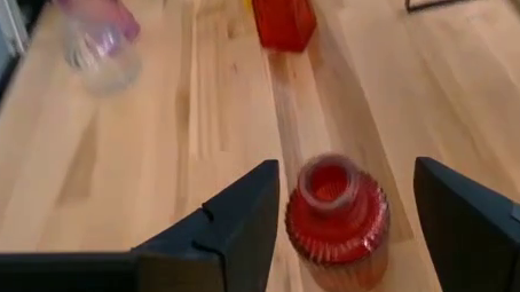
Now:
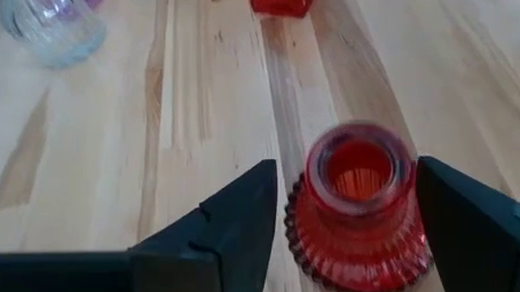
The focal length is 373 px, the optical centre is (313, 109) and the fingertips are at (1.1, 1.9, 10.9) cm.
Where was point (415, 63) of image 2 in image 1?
[389, 90]
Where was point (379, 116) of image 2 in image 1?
[359, 131]
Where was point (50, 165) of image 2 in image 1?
[103, 172]
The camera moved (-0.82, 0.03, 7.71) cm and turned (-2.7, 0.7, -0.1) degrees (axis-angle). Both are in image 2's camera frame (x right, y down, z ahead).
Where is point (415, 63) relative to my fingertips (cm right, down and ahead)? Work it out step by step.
In image 1: (389, 90)
Lens distortion: small
Corrected for the turn = (389, 90) rotated by (2.7, -0.7, 0.1) degrees = (385, 73)
Shift in x = 385 − 415 = -30 px
Pixels from centre = 385 − 313 = 72 px
Depth = (focal length × move right − pixels from centre × move ahead) ÷ shift = (373 × (-0.82) − 72 × 7.71) ÷ (-30) = (-305.86 − 555.12) ÷ (-30) = -860.98 ÷ (-30) = 28.7 cm
Right of the camera = (x − centre x) × depth ÷ focal length = (415 − 313) × 28.7 ÷ 373 = 7.8 cm
Down from the camera = (y − centre y) × depth ÷ focal length = (63 − 109) × 28.7 ÷ 373 = -3.5 cm
Offset = (right, down, depth) − fingertips = (7.8, -3.5, 28.7) − (1.1, 1.9, 10.9) = (6.7, -5.4, 17.8) cm
Is that point where the fingertips would close? no
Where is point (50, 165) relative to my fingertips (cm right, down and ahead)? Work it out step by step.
In image 1: (103, 172)
Lens distortion: small
Corrected for the turn = (103, 172) rotated by (2.7, -0.7, 0.1) degrees = (98, 154)
Shift in x = 98 − 50 = 48 px
Pixels from centre = 98 − 313 = -215 px
Depth = (focal length × move right − pixels from centre × move ahead) ÷ shift = (373 × (-0.82) − (-215) × 7.71) ÷ 48 = (-305.86 − (-1657.65)) ÷ 48 = 1351.79 ÷ 48 = 28.2 cm
Right of the camera ≈ -20.1 cm
Down from the camera ≈ 4.2 cm
Offset = (right, down, depth) − fingertips = (-20.1, 4.2, 28.2) − (1.1, 1.9, 10.9) = (-21.2, 2.3, 17.3) cm
Is that point where the fingertips would close? no
